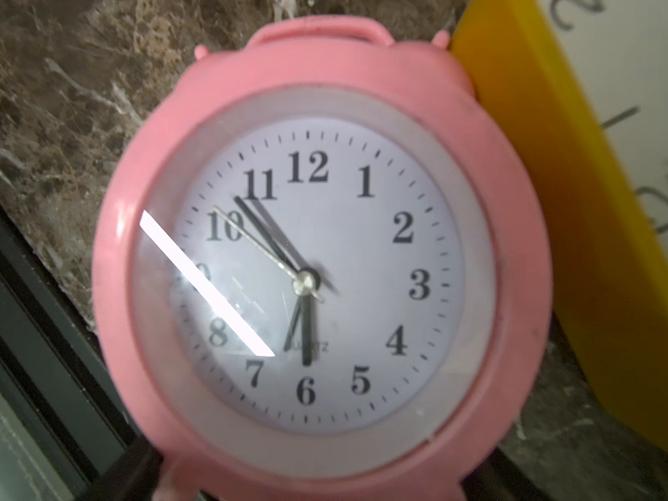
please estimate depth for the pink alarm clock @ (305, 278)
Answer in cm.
6.9 cm
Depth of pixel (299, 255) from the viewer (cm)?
7.0 cm
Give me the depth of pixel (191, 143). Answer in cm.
6.5 cm
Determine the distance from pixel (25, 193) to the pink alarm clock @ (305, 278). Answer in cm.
15.6 cm
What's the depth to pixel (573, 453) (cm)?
10.8 cm
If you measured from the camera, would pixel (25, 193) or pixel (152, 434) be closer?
pixel (152, 434)
